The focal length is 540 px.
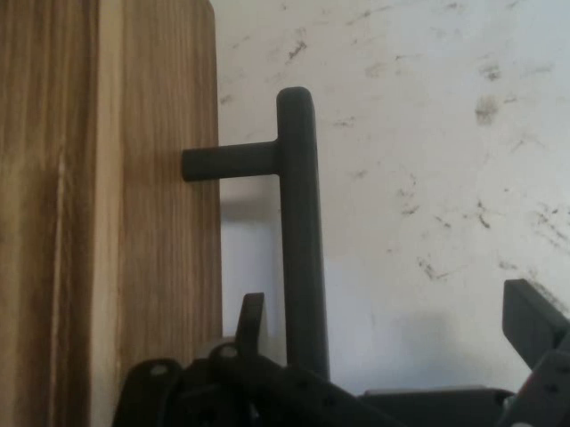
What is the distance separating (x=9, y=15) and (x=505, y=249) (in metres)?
0.222

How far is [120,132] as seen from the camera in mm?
172

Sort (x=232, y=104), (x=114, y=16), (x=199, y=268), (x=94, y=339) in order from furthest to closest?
1. (x=232, y=104)
2. (x=199, y=268)
3. (x=114, y=16)
4. (x=94, y=339)

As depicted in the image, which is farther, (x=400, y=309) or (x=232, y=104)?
(x=232, y=104)

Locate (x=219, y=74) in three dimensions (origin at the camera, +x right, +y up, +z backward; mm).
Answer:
(-37, 78, -302)

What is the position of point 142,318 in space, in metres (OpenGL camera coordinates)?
(-0.046, -0.034, -0.174)

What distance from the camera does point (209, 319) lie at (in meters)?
0.244

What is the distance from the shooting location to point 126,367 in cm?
16.1

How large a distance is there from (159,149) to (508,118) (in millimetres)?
172

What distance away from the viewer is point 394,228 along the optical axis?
0.268 m

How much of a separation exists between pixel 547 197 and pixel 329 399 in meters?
0.197

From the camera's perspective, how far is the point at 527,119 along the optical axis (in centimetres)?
26.6

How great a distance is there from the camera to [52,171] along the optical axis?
0.155 metres

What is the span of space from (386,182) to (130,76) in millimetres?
142

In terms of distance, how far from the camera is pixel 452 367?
25.0 cm

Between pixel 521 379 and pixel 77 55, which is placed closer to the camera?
pixel 77 55

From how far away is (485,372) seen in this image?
0.248 meters

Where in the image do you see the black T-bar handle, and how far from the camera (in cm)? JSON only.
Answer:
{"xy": [299, 232], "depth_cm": 20.2}
